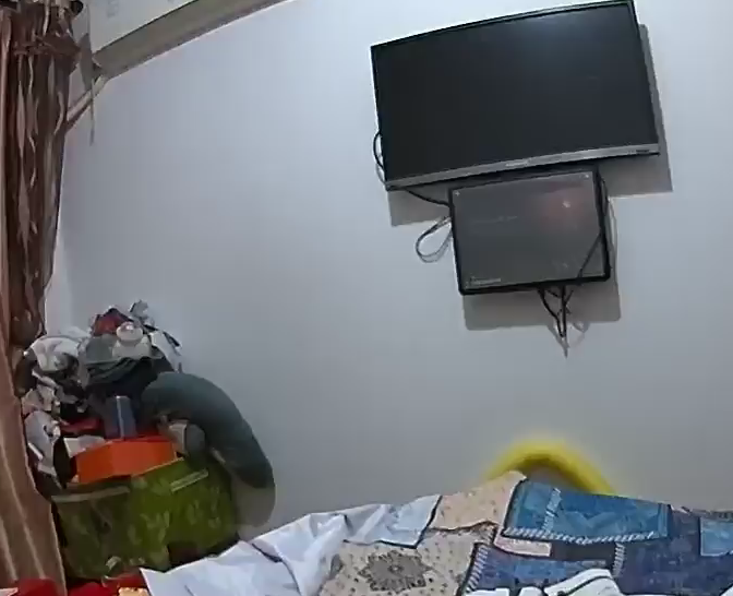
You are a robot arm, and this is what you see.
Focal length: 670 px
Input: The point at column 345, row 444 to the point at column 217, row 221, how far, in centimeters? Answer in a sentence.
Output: Taking depth into account, the point at column 345, row 444 and the point at column 217, row 221 are 84.9 cm apart.
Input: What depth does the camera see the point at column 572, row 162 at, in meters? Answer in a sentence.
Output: Measured from the camera, the point at column 572, row 162 is 1.682 m away.
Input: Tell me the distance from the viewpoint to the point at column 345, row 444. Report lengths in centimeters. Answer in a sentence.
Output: In camera coordinates, the point at column 345, row 444 has a depth of 201.6 cm.
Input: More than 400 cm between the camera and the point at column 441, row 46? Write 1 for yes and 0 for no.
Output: 0
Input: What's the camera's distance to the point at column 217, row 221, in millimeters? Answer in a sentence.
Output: The point at column 217, row 221 is at a depth of 2194 mm.
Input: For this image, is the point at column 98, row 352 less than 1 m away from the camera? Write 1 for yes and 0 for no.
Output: 0
